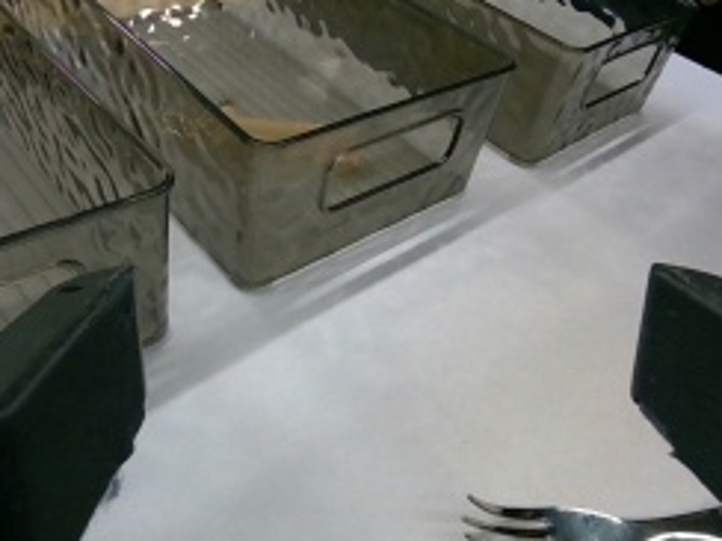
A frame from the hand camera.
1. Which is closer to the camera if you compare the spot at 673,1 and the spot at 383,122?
spot at 383,122
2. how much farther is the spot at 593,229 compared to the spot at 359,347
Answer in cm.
8.7
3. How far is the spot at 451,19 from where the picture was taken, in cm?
37.4
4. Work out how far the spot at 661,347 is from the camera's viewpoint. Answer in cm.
9.5
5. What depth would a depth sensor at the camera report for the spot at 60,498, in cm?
7.2
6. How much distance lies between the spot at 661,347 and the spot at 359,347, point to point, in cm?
17.7
